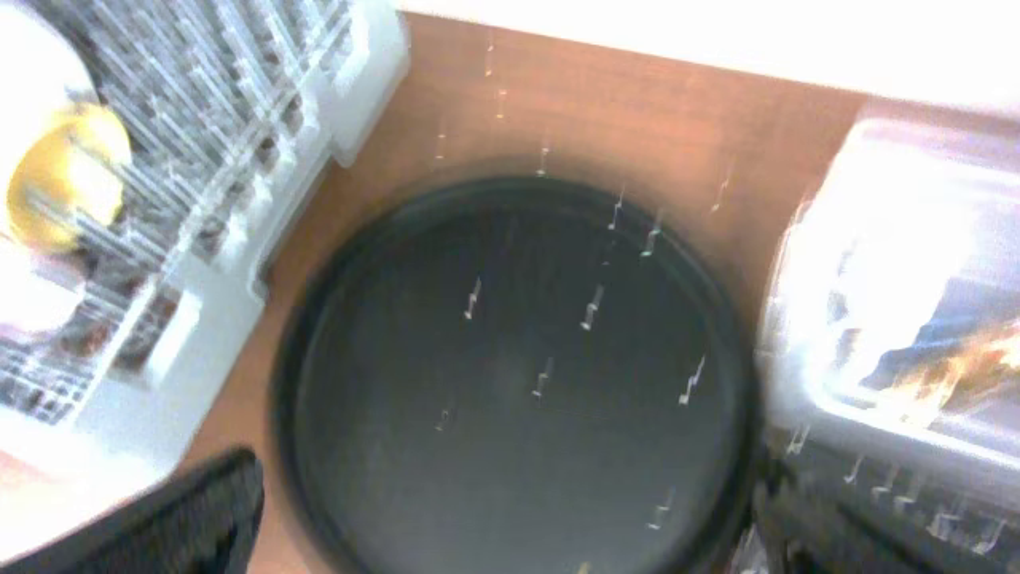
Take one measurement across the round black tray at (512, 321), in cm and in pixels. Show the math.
Actual span ≈ 35.8 cm
Opposite edges: (274, 376), (753, 376)
Span in the image = 753 - 274 = 479 px
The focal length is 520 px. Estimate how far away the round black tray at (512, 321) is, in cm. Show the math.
Distance from the camera = focal length · actual span / span in the image = 520 · 35.8 / 479 = 38.9 cm
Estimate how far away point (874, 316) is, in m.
0.387
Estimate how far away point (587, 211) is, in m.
0.447
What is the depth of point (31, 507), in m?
0.387
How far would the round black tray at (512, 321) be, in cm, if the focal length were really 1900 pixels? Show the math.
Distance from the camera = focal length · actual span / span in the image = 1900 · 35.8 / 479 = 142.0 cm
